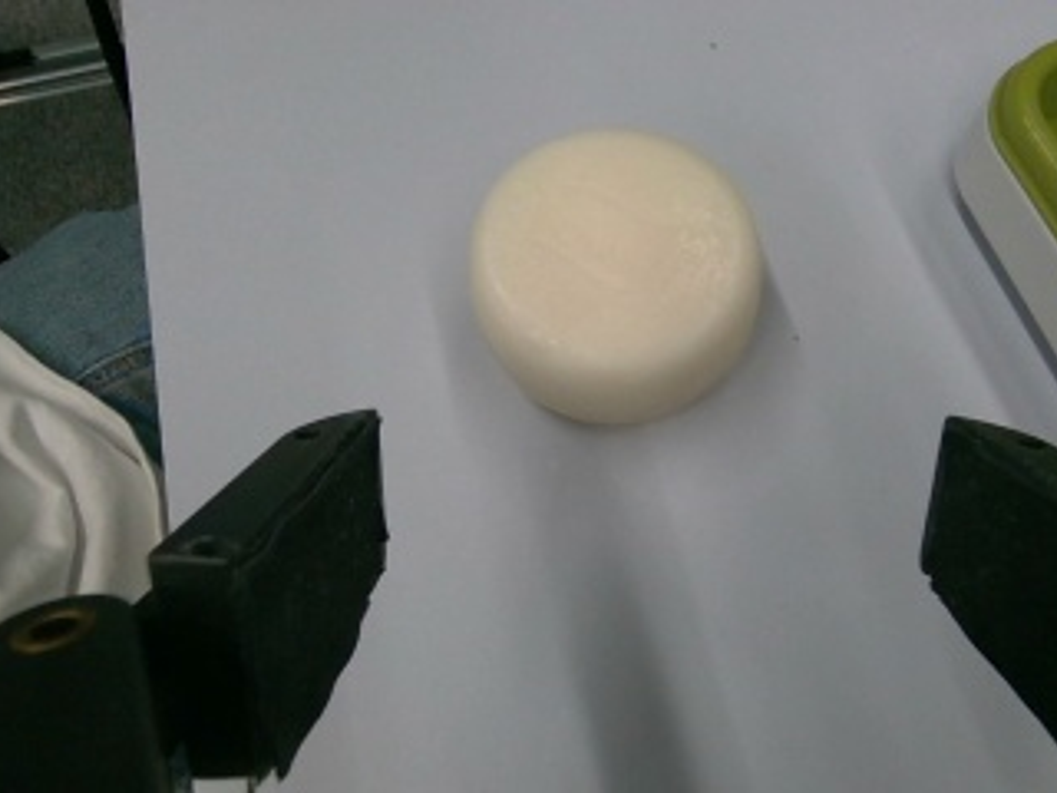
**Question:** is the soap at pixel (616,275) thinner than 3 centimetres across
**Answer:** No.

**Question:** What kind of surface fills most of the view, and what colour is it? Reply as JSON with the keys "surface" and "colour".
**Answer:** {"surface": "smooth flat tabletop", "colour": "white"}

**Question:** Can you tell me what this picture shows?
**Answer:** A round, cream-coloured object resembling a bar of soap sits on a pale tabletop between two black gripper fingers, with part of a green and white object at the right edge and some fabric at the left.

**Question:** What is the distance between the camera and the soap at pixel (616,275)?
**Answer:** Approximately 14.9 centimetres.

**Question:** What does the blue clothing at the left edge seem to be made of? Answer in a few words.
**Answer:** Blue denim

